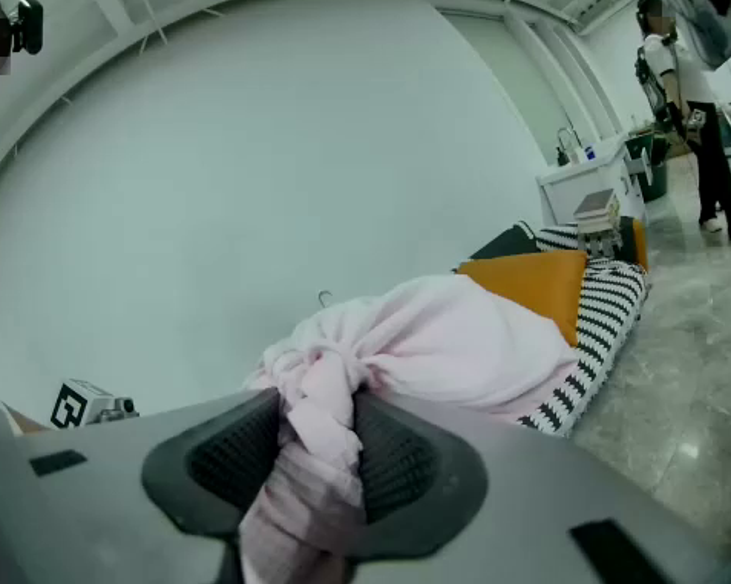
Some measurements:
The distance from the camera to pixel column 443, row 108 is 1111mm.
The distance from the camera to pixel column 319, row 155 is 921mm.
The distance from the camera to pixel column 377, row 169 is 1008mm.
